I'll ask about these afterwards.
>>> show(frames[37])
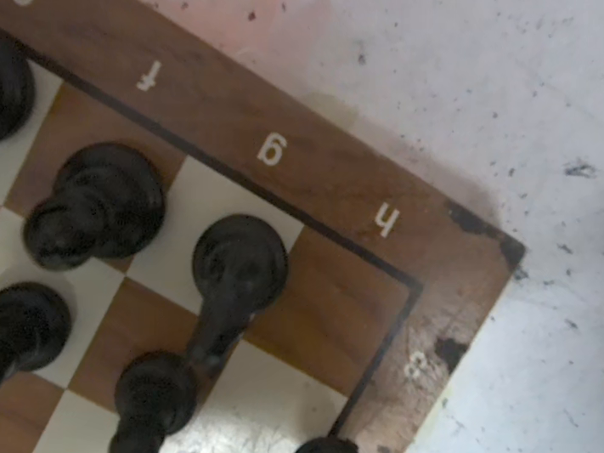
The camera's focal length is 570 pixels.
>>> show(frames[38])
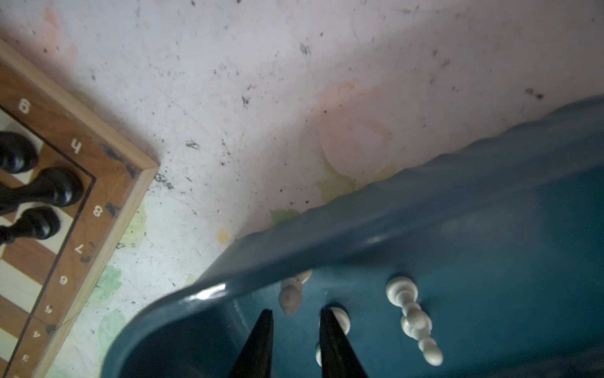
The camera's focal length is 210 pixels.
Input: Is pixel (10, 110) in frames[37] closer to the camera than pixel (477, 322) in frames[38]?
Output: Yes
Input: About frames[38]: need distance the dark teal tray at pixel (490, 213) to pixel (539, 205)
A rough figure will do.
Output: 22 mm
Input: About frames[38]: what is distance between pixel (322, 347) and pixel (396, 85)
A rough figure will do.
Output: 110 mm
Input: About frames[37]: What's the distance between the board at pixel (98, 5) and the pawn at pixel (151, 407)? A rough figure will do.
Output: 69 mm
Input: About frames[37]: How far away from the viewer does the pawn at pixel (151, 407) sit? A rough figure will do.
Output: 110 mm
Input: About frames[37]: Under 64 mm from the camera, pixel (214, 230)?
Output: No
